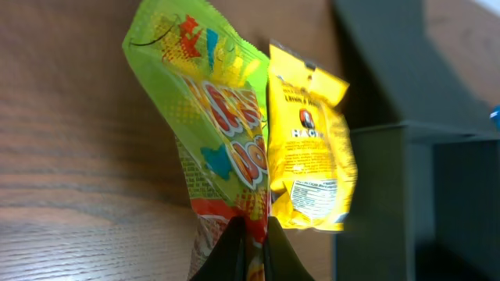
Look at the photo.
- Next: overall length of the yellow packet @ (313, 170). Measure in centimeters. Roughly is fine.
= 14
